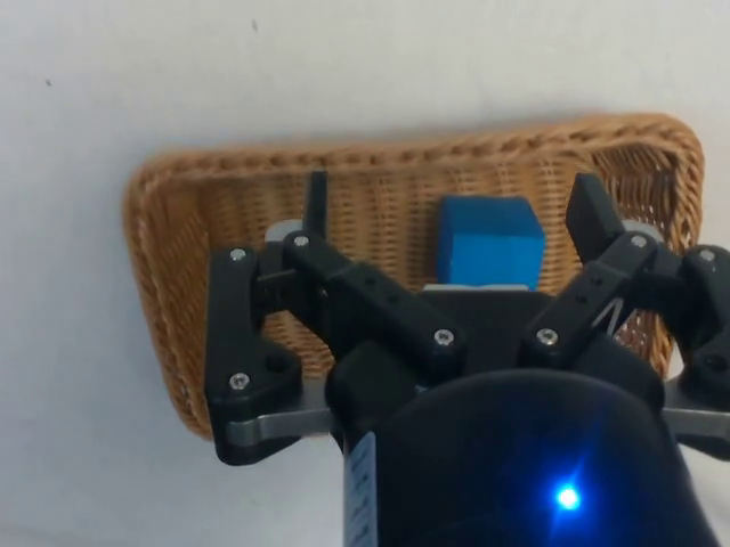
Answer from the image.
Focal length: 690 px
How far off is the point at (639, 41) from whoever took this picture in mm? Use a full sentence. In camera coordinates, the point at (639, 41) has a depth of 377 mm.
Say the depth of the wicker basket at (172, 296). In mm, please. Use a full sentence. The wicker basket at (172, 296) appears at a camera distance of 379 mm.
Distance of the blue cube at (491, 239) from the lens in mm? Use a full sentence. Looking through the camera, the blue cube at (491, 239) is about 362 mm away.
Work out which of the point at (123, 29) and the point at (241, 480) is closer to the camera. Use a full sentence. Comparing how far the point at (123, 29) and the point at (241, 480) are from the camera, the nearer is the point at (123, 29).
Estimate the distance that separates the wicker basket at (172, 296) and the blue cube at (491, 239). In mm, please. Use a full sentence. distance from the wicker basket at (172, 296) to the blue cube at (491, 239) is roughly 174 mm
What distance separates the point at (534, 131) from the point at (74, 122) in mm? Use a full sentence. Taking depth into account, the point at (534, 131) and the point at (74, 122) are 245 mm apart.
the depth at the point at (695, 43) in mm? Use a full sentence. Relative to the camera, the point at (695, 43) sits at a depth of 379 mm.
Based on this photo, what's the distance between the point at (695, 43) and the point at (123, 29) in mm? Use a full sentence. From the point at (695, 43) to the point at (123, 29) it is 303 mm.
